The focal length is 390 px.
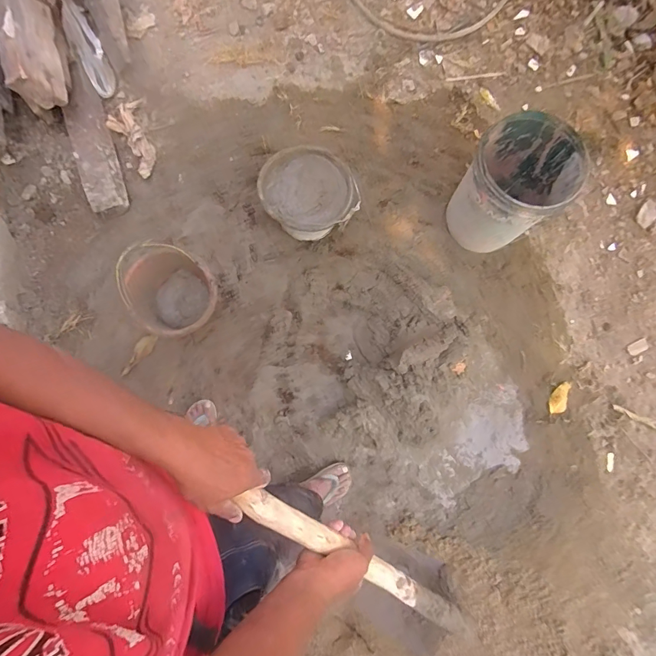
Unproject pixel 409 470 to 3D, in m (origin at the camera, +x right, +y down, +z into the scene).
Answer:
(0.274, 0.477, 1.322)

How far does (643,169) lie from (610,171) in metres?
0.128

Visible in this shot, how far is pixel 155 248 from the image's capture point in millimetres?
1247

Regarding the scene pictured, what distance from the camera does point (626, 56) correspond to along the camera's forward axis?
1.579 m

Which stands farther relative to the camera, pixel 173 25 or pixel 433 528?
pixel 173 25

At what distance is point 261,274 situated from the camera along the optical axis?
1.427m

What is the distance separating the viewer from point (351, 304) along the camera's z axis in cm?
138.8

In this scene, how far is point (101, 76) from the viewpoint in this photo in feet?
4.771

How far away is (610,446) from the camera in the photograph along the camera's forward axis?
4.302ft

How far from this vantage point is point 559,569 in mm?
1261

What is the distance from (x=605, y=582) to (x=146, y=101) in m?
2.304

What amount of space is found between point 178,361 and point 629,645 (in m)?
1.686

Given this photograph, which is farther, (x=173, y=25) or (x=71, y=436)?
(x=173, y=25)

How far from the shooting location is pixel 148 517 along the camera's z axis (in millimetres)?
355

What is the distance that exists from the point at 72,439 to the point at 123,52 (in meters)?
1.535

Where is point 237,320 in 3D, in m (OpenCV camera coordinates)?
(-0.325, -0.029, 1.417)

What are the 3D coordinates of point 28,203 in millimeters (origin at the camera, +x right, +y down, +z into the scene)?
(-1070, -444, 1410)

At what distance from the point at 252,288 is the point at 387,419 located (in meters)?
0.655

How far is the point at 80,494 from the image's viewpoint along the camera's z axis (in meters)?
0.293

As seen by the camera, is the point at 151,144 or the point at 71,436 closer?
the point at 71,436

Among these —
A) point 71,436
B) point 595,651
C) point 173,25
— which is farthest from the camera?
point 173,25

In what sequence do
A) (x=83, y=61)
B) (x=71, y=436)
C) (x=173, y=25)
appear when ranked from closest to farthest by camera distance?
(x=71, y=436) → (x=83, y=61) → (x=173, y=25)

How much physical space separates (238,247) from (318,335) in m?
0.438
